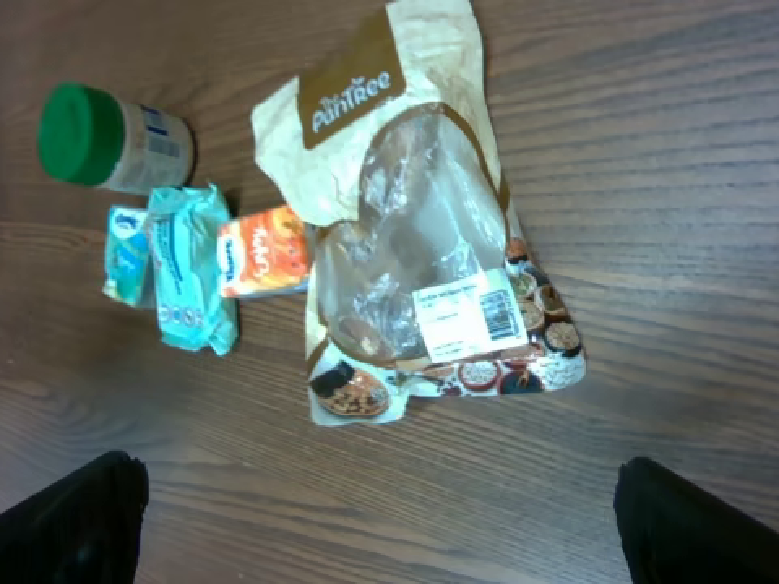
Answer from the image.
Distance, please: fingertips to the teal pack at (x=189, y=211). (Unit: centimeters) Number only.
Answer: 31.3
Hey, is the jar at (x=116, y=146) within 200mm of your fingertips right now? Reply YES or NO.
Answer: NO
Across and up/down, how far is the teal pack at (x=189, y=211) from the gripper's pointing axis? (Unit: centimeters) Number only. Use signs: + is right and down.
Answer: (-14.1, 3.0)
